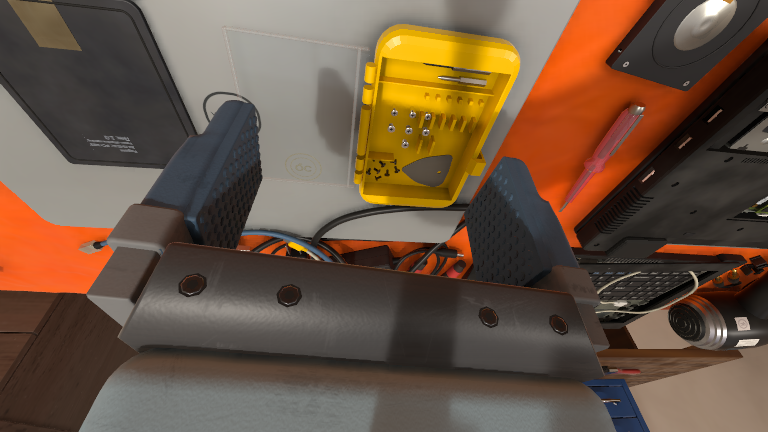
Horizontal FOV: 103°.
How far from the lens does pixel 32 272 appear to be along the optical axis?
37.9 centimetres

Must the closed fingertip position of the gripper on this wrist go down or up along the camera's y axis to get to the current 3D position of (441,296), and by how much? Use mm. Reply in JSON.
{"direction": "down", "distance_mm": 38}

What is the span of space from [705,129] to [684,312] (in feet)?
1.42

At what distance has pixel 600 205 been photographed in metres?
0.32

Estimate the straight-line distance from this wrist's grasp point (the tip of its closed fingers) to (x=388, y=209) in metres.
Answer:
0.15

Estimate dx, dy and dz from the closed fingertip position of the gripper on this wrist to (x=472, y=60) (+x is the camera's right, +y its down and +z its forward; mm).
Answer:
(50, -63, 35)

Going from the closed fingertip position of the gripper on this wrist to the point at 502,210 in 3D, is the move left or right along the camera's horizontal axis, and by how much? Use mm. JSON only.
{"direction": "right", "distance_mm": 48}

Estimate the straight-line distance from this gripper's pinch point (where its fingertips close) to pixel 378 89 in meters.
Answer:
0.08

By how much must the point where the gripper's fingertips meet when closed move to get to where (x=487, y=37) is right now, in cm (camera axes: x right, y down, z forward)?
(5.9, -7.6, 3.7)

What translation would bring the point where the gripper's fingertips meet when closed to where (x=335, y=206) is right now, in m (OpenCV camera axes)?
(-0.041, 0.012, 0.148)

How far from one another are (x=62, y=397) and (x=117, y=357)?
8.60 inches

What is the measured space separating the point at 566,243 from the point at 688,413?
2430 millimetres

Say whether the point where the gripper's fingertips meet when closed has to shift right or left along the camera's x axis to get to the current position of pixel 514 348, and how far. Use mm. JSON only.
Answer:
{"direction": "right", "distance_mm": 31}

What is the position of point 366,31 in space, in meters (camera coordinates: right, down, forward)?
(-0.009, -0.100, 0.167)

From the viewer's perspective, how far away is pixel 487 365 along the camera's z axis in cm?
6.2

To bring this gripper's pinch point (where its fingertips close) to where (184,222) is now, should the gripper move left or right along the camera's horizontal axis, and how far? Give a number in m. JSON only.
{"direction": "left", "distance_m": 0.046}

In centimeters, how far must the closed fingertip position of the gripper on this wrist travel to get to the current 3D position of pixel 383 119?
8.9

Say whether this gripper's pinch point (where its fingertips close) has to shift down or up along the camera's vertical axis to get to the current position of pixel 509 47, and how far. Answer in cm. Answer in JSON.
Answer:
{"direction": "up", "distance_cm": 7.0}

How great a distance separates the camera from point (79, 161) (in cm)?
22.2

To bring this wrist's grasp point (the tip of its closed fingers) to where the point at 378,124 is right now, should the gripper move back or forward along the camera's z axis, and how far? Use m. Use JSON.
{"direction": "forward", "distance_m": 0.080}
